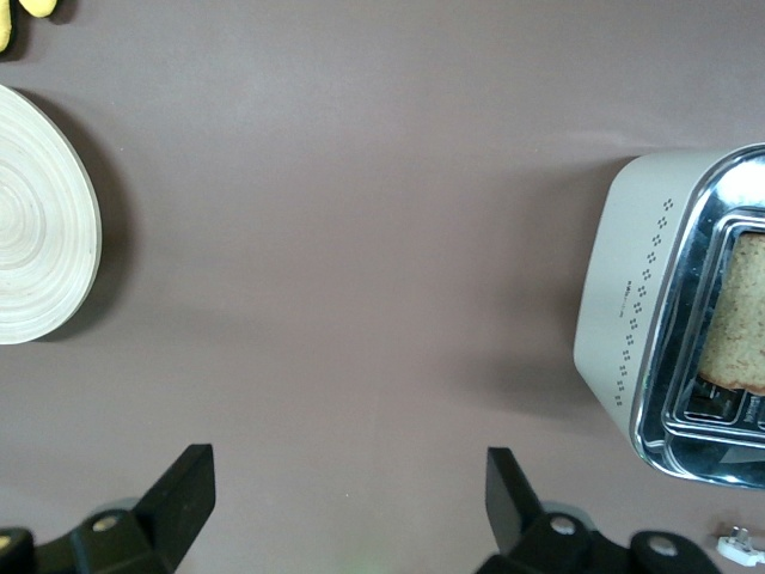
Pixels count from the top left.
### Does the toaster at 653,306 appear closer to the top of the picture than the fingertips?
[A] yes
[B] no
[A]

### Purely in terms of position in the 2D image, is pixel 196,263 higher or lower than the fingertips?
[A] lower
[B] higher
[B]

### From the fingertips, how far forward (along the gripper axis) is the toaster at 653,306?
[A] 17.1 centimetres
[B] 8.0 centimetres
[A]

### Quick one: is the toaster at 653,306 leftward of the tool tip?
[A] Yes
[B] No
[B]

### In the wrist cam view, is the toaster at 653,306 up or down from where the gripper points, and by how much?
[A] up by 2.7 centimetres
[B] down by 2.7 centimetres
[A]

